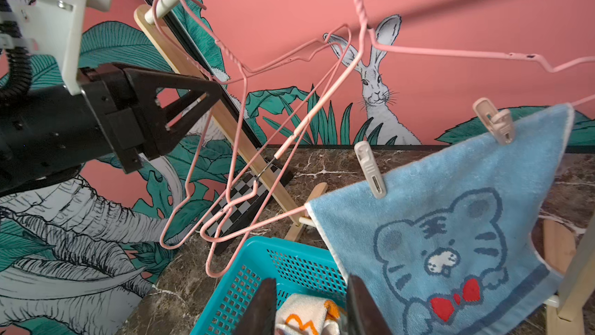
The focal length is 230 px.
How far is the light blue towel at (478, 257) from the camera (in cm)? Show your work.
Physical size ≈ 21.5 cm
Endpoints: (437, 152), (507, 332)
Size in pixels = √((507 - 437)² + (332 - 152)²) = 193 px
Depth = focal length × physical size / size in pixels = 230 × 21.5 / 193 = 25.6 cm
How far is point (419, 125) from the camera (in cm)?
54.4
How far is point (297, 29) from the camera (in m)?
0.537
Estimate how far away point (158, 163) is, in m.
0.674
